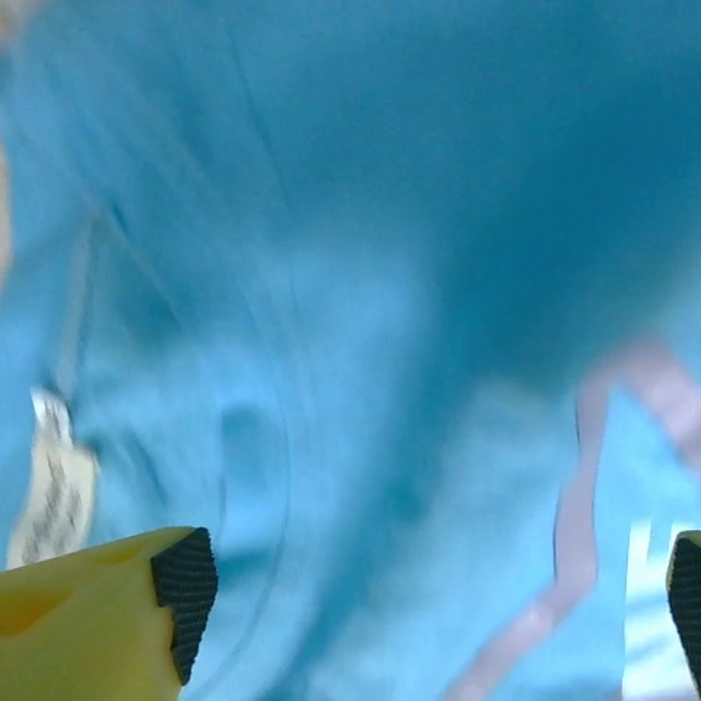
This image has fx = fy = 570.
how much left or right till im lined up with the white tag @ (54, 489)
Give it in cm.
Left: 9.3 cm

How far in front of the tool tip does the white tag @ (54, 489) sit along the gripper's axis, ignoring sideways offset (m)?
About 0.037 m

